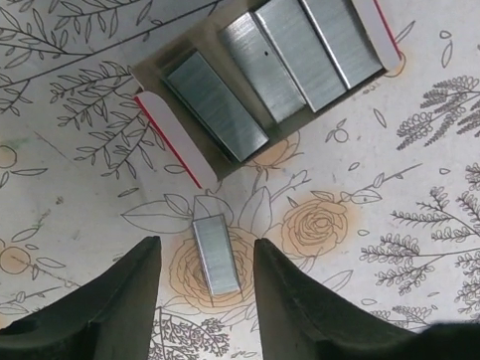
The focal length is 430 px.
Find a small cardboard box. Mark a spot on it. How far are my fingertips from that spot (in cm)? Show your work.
Where the fingertips would meet: pixel (207, 243), depth ≈ 14.9 cm
Small cardboard box: pixel (189, 140), depth ≈ 13.0 cm
Ahead = object depth - fingertip depth = 13.0 - 14.9 = -1.9 cm
Right of the fingertips ≈ -0.5 cm
Down from the fingertips ≈ -3.3 cm
Distance = sqrt(ahead^2 + right^2 + down^2) = sqrt((-1.9)^2 + (-0.5)^2 + (-3.3)^2) = 3.8 cm
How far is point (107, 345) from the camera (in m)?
0.074
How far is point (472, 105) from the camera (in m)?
0.149
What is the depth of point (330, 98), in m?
0.134
